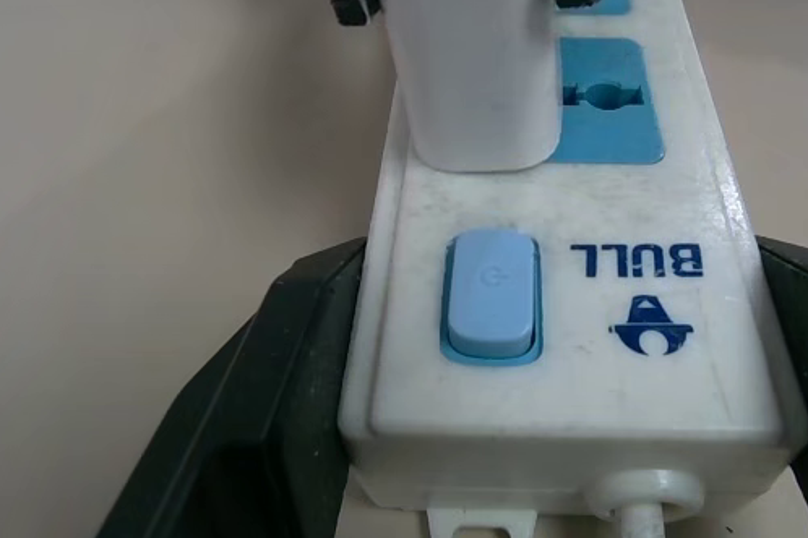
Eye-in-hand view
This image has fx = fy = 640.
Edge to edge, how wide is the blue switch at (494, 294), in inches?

0.5 inches.

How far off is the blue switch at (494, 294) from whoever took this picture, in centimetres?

8.4 centimetres.

